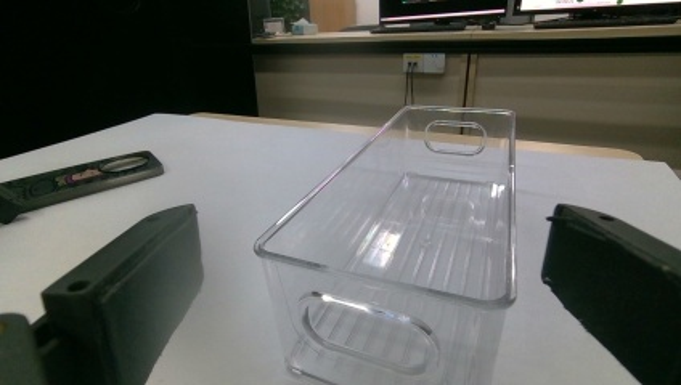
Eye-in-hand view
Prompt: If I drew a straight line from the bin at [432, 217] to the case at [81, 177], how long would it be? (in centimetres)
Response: Roughly 38.0 centimetres in a straight line.

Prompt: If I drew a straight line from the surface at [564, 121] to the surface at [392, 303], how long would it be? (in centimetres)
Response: Roughly 152.6 centimetres in a straight line.

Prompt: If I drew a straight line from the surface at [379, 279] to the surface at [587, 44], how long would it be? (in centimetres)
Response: Roughly 110.4 centimetres in a straight line.

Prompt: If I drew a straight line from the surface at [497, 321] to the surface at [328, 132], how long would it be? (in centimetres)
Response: Roughly 43.0 centimetres in a straight line.

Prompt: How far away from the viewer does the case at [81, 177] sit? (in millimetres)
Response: 386 millimetres.

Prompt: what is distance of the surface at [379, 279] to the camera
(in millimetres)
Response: It's roughly 124 millimetres from the lens.

